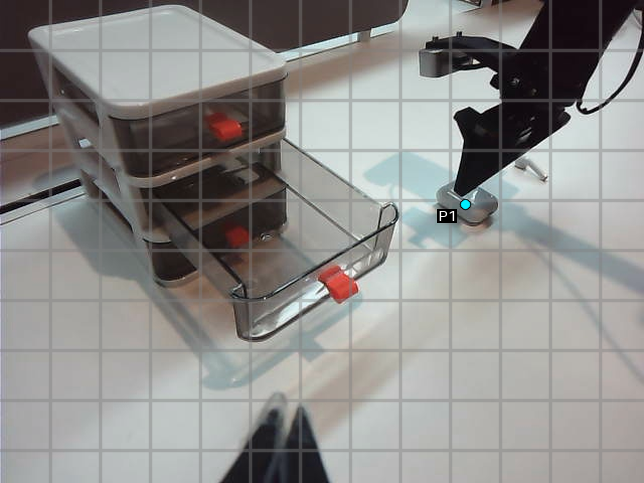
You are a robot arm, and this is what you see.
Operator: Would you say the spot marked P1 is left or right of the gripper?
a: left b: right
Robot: b
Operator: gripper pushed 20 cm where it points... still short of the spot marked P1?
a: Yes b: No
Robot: a
